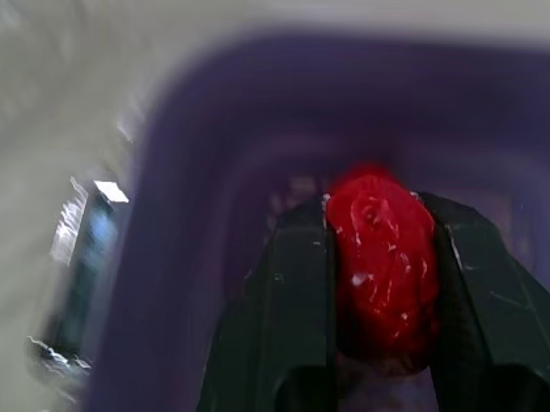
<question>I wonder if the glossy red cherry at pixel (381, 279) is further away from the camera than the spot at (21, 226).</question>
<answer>no</answer>
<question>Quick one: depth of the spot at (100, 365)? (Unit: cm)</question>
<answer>13.0</answer>
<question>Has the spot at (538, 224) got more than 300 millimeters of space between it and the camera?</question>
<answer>no</answer>
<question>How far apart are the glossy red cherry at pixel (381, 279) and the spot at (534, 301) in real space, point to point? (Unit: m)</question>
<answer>0.020</answer>
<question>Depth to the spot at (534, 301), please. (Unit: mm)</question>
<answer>61</answer>
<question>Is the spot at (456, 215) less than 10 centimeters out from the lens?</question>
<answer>yes</answer>
